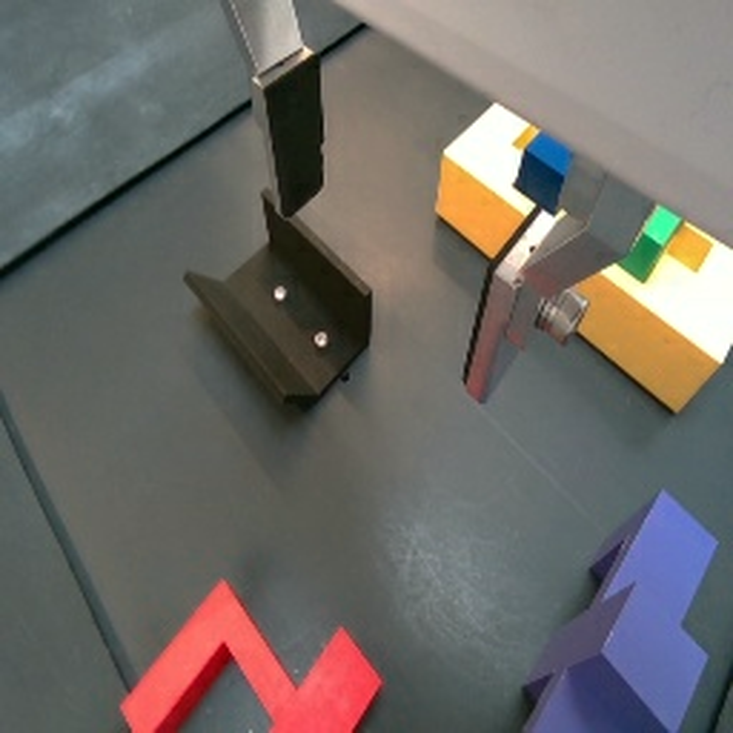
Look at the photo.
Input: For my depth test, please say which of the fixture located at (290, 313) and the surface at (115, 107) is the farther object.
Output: the surface at (115, 107)
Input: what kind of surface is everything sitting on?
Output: The objects are on a flat, dark grey surface with a few scuff marks.
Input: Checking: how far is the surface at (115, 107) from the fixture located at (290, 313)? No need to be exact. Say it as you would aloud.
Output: twenty-nine centimetres
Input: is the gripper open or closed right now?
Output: The gripper is open, with a clear gap between its fingers.
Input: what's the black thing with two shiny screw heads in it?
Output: a black angled bracket or holder
